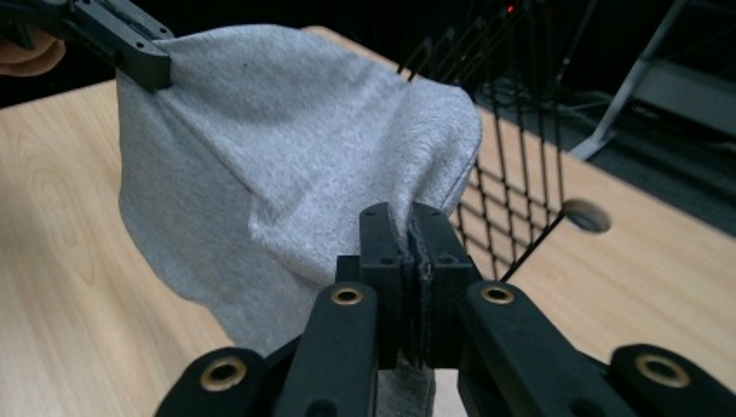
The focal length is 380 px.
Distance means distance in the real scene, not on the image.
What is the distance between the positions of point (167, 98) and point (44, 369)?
0.208 metres

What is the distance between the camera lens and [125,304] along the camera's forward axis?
0.282 metres

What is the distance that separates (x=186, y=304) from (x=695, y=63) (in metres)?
1.904

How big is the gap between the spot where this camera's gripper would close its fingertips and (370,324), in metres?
0.053

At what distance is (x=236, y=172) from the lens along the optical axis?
17.3 cm

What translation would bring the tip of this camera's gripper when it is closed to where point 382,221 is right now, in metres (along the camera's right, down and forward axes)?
(-0.005, -0.003, -0.015)

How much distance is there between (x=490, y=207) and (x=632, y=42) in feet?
5.972

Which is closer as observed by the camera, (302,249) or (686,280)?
(302,249)

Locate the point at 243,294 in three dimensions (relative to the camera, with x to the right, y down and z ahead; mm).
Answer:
(-60, 42, 182)

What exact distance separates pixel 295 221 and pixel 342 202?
22 millimetres

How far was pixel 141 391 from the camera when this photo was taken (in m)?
0.240

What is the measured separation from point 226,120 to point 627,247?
0.374m

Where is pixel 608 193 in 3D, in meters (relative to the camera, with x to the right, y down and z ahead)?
(0.266, -0.016, 0.414)

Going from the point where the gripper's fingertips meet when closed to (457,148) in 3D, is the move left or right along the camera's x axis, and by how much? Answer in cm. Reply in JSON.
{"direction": "right", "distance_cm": 2.8}

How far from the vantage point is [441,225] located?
0.095 m

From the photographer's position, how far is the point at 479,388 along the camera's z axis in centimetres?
6.8

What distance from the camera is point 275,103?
186mm

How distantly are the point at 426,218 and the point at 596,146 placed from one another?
67.70 inches

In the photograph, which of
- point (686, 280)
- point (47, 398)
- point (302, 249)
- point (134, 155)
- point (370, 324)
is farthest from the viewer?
point (686, 280)

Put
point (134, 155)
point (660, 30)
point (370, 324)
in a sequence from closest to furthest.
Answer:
point (370, 324) < point (134, 155) < point (660, 30)

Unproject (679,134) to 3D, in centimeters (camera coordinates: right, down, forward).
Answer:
(141.9, -33.4, 170.1)

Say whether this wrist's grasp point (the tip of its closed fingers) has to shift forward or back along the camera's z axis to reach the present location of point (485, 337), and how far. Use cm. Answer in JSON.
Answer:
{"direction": "back", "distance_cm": 5.1}

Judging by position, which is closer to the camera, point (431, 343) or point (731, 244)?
point (431, 343)

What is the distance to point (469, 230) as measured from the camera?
1.180ft

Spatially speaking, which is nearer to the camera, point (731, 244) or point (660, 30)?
point (731, 244)

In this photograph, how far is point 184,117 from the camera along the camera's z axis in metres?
0.180

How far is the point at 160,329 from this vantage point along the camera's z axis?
0.885 feet
